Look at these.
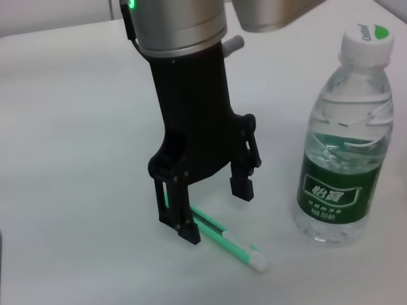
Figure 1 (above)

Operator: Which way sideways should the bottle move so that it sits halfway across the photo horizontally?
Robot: left
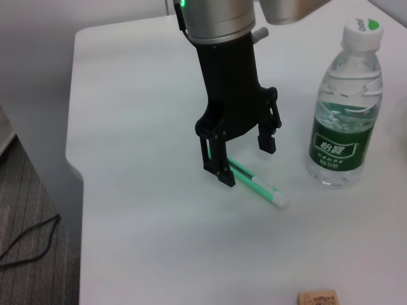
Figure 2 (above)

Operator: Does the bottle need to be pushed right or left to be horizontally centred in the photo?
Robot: left
